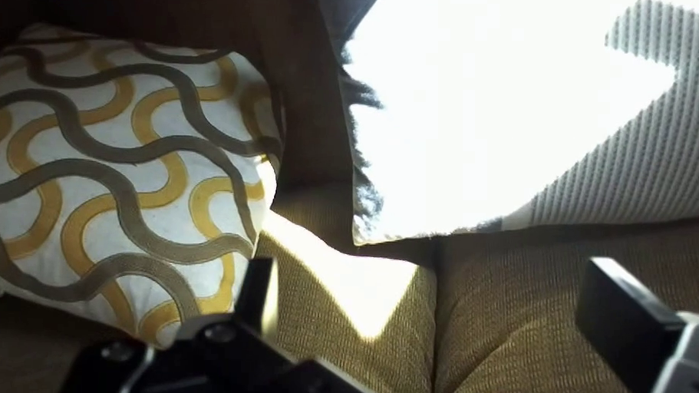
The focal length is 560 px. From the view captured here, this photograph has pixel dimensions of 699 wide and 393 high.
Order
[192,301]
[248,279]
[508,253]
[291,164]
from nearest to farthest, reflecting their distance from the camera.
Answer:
1. [248,279]
2. [192,301]
3. [508,253]
4. [291,164]

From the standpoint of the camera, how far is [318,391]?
8.9 centimetres

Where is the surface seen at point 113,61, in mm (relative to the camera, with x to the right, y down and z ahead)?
(-284, -162, 670)

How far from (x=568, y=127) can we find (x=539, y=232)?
0.153 m

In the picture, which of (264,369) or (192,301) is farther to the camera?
(192,301)

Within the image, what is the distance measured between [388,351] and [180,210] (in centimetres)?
26.6

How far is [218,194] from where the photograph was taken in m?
0.608

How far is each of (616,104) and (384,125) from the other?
198 mm

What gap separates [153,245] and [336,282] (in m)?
0.214

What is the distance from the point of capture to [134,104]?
2.039 ft

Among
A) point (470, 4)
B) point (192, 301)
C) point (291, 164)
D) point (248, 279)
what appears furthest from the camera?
point (291, 164)

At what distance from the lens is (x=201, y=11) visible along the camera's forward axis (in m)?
0.770

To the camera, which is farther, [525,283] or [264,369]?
[525,283]

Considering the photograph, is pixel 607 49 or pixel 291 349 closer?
pixel 607 49

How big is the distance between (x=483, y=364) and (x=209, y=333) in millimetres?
496

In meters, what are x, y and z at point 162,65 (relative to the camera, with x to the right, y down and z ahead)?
(-0.225, -0.157, 0.672)

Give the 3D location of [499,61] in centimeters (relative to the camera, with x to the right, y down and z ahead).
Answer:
(12.6, -11.4, 49.1)

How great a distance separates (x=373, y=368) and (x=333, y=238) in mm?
183

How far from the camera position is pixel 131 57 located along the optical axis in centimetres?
68.0

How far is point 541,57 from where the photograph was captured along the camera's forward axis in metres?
0.484

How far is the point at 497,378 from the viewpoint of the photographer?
53.8cm

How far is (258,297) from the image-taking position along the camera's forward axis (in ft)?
0.426

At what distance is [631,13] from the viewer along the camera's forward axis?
1.506 feet
